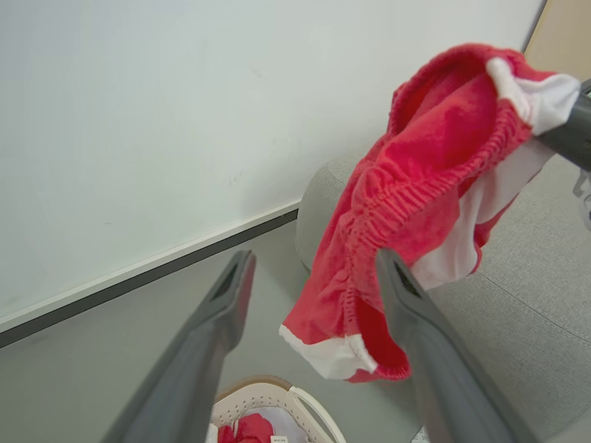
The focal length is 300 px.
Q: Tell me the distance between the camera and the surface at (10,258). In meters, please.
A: I'd estimate 0.531 metres.
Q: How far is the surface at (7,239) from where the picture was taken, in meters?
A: The camera is 0.514 metres from the surface at (7,239).
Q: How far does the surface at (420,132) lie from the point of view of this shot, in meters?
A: Maybe 0.122 metres.
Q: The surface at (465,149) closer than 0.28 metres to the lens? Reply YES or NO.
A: YES
